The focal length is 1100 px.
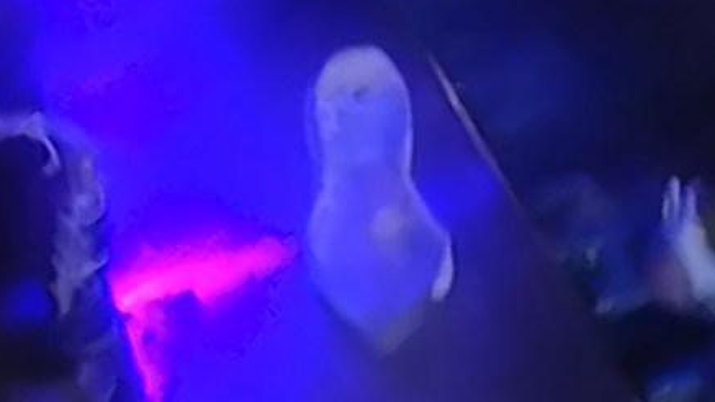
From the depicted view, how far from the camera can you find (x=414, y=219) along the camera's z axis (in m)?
0.622

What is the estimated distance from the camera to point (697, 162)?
747mm

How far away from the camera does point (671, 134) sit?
2.497 feet

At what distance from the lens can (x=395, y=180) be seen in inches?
25.29

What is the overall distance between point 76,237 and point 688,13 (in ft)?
1.782

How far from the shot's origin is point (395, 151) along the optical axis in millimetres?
654

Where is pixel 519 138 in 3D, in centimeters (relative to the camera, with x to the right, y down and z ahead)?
(10.4, -4.1, 72.8)

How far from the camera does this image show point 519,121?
2.428 feet

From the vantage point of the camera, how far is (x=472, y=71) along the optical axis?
75.9 centimetres

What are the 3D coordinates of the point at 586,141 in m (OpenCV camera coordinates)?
(0.150, -0.039, 0.745)

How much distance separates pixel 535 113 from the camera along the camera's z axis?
74.9 cm

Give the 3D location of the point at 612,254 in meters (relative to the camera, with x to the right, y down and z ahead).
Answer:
(0.149, 0.031, 0.661)

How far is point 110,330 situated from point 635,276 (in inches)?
12.02

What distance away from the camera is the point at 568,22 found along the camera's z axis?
0.812 metres

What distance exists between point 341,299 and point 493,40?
27.9 centimetres

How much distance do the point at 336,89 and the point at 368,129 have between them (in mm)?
31
